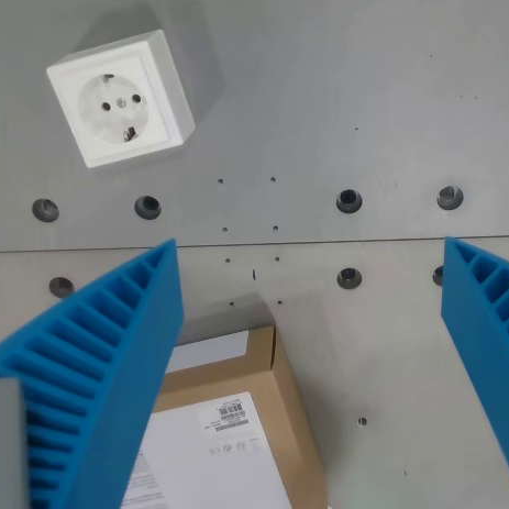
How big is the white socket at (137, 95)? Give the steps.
Actual size ≈ 7.0 cm
Opposite edges: (67, 119), (179, 81)
Size in pixels = √((179 − 67)² + (119 − 81)²) = 118 px
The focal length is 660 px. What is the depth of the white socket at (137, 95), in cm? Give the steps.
Distance from the camera = focal length × actual size / size in pixels = 660 × 7.0 / 118 = 39.2 cm
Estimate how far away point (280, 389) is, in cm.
46.3
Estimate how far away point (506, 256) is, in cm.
48.5
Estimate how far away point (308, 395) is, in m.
0.534
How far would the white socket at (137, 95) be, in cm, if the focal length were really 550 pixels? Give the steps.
Distance from the camera = focal length × actual size / size in pixels = 550 × 7.0 / 118 = 32.6 cm
